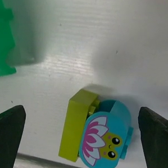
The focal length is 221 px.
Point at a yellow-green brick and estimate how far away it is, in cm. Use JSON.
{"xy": [81, 125], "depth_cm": 20.1}
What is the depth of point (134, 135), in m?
0.22
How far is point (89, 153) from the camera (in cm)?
20.6
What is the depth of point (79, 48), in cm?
21.4
